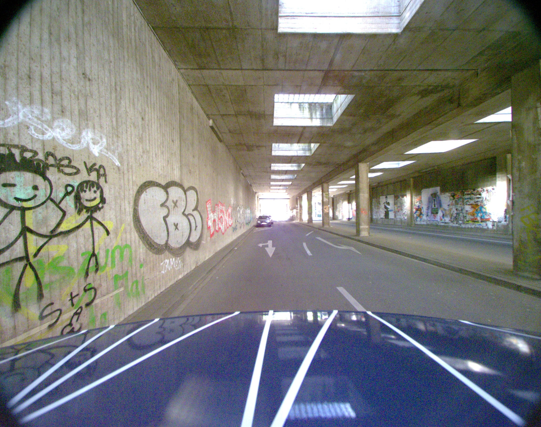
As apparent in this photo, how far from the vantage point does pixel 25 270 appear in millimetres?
1644

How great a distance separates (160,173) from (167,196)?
51cm

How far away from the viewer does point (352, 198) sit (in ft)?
101

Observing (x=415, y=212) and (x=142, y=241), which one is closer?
(x=142, y=241)

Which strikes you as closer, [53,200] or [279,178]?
[53,200]

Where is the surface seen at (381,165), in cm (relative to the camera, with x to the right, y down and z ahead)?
(856, -388, 1484)

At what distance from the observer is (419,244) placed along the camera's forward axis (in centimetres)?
888

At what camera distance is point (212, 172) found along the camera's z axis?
23.6 feet

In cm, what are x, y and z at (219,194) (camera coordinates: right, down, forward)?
(-220, -87, 798)

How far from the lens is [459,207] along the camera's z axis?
1331cm

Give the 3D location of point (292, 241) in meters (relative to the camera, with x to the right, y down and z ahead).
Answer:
(1.22, 1.52, 11.12)

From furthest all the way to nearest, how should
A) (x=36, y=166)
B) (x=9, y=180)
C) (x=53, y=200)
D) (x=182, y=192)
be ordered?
(x=182, y=192)
(x=53, y=200)
(x=36, y=166)
(x=9, y=180)

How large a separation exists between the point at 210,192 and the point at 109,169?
4332 millimetres

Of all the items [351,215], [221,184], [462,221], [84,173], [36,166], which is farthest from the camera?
[351,215]

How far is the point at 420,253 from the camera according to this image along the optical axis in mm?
6622

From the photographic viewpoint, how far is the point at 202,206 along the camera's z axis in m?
6.08

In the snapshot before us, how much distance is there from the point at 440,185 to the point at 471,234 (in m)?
4.57

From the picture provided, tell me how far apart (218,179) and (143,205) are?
4.96m

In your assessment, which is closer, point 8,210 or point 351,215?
point 8,210

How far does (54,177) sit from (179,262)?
2939mm

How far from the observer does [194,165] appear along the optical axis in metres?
5.40

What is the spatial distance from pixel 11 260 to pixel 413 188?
22343 millimetres

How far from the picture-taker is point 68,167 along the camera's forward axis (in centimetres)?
205
